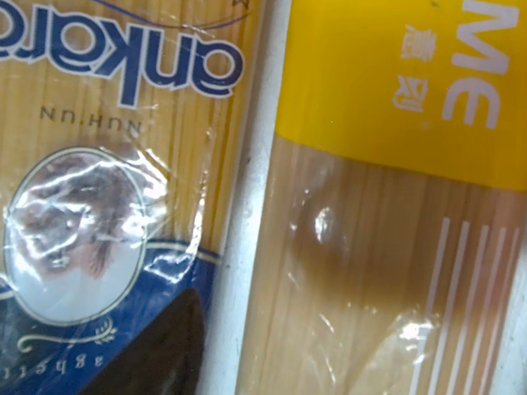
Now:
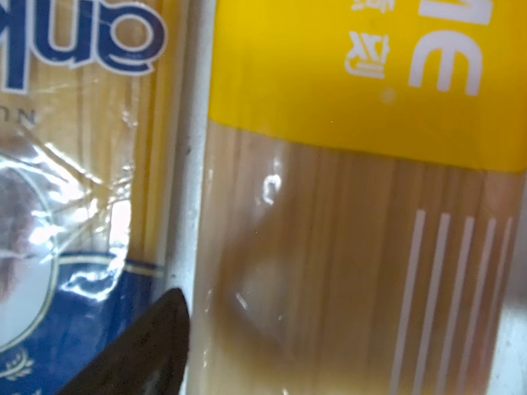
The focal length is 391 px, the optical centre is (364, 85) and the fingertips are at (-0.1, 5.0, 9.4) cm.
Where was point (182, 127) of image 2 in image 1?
[246, 140]
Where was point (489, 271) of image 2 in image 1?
[499, 270]
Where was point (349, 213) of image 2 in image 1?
[388, 217]
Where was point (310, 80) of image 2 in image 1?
[363, 111]
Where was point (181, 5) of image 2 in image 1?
[255, 42]
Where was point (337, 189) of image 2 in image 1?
[379, 197]
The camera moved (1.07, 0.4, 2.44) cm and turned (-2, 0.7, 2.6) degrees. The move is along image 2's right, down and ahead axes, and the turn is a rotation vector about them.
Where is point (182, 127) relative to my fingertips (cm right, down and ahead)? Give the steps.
In image 1: (246, 140)
Lens distortion: small
With the camera's turn undone = (246, 140) rotated by (2, -0.7, -2.6) degrees = (244, 132)
Parallax in x = 244 - 182 = 62 px
Pixels from centre = 244 - 364 = -120 px
Depth = (focal length * move right - pixels from centre * move ahead) / parallax = (391 * 1.07 - (-120) * 2.44) / 62 = (418.37 - (-292.8)) / 62 = 711.17 / 62 = 11.5 cm
Right of the camera = (x - centre x) * depth / focal length = (182 - 364) * 11.5 / 391 = -5.4 cm
Down from the camera = (y - centre y) * depth / focal length = (127 - 85) * 11.5 / 391 = 1.2 cm
From the fingertips = (right, down, depth) - fingertips = (-5.4, 1.2, 11.5) - (-0.1, 5.0, 9.4) = (-5.3, -3.8, 2.1) cm
Between the fingers? no
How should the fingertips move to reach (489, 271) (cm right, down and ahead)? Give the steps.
In image 1: (499, 270)
Lens distortion: small, but non-square pixels can throw off triangulation
Estimated depth: about 9.3 cm
Right of the camera: about 3.0 cm
Down from the camera: about 4.2 cm
From the fingertips = (right, down, depth) - fingertips = (3.0, 4.2, 9.3) - (-0.1, 5.0, 9.4) = (3.1, -0.8, -0.1) cm
Between the fingers? maybe
